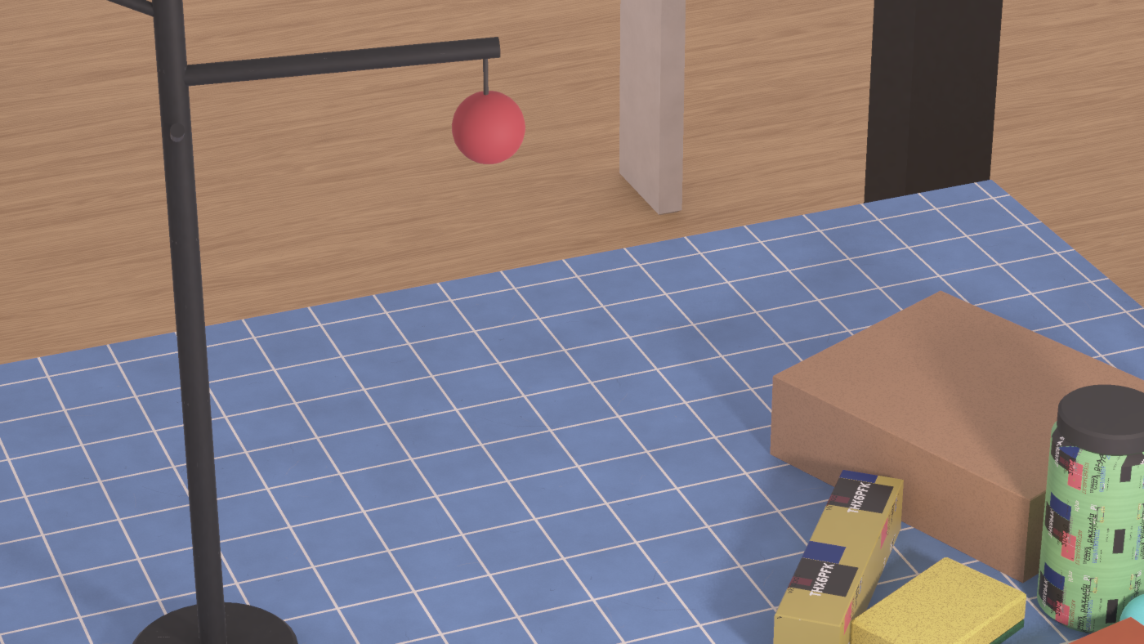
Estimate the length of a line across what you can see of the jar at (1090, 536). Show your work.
Actual span ~ 15.9 cm
Opposite edges: (1090, 386), (1090, 632)
Apparent span = 632 - 386 = 246 px
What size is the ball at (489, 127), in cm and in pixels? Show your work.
Actual span ~ 4.2 cm
Opposite edges: (452, 127), (525, 127)
Apparent span = 525 - 452 = 73 px
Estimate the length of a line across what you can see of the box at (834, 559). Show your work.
Actual span ~ 5.4 cm
Opposite edges: (807, 547), (878, 580)
Apparent span = sqrt((878 - 807)**2 + (580 - 547)**2) = 78 px
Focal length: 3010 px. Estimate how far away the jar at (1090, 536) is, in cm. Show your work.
Depth = focal length * actual span / apparent span = 3010 * 15.9 / 246 = 194.5 cm
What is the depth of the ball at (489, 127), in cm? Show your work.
Depth = focal length * actual span / apparent span = 3010 * 4.2 / 73 = 173.2 cm
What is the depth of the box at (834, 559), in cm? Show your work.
Depth = focal length * actual span / apparent span = 3010 * 5.4 / 78 = 208.4 cm
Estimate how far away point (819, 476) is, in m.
2.091
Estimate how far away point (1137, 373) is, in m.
2.223
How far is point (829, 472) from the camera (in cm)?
208.2
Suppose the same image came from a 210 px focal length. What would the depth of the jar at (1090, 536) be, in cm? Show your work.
Depth = focal length * actual span / apparent span = 210 * 15.9 / 246 = 13.6 cm
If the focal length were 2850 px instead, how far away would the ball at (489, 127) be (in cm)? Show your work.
Depth = focal length * actual span / apparent span = 2850 * 4.2 / 73 = 164.0 cm
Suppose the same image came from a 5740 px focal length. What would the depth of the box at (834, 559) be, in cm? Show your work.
Depth = focal length * actual span / apparent span = 5740 * 5.4 / 78 = 397.4 cm
